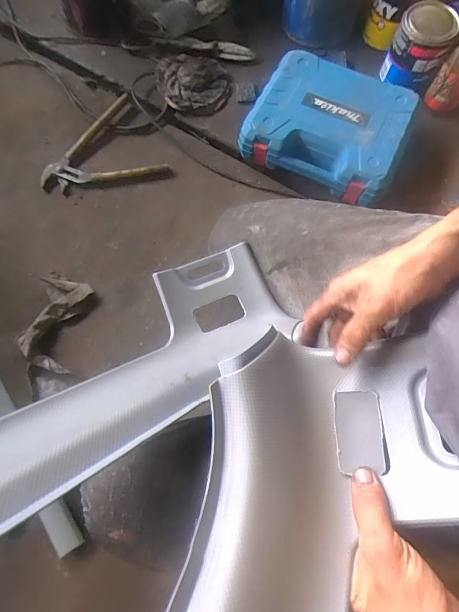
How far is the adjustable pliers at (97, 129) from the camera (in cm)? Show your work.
Edge pixels: (40, 186), (171, 169)
Real span parallel to the image plane ~ 26.0 cm
Apparent span = sqrt((171 - 40)**2 + (186 - 169)**2) = 132 px
Focal length ~ 360 px
Depth = focal length * real span / apparent span = 360 * 26.0 / 132 = 70.9 cm
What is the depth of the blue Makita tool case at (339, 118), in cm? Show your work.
Edge pixels: (259, 95), (400, 156)
Real span parallel to the image plane ~ 29.8 cm
Apparent span = sqrt((400 - 259)**2 + (156 - 95)**2) = 154 px
Depth = focal length * real span / apparent span = 360 * 29.8 / 154 = 69.7 cm
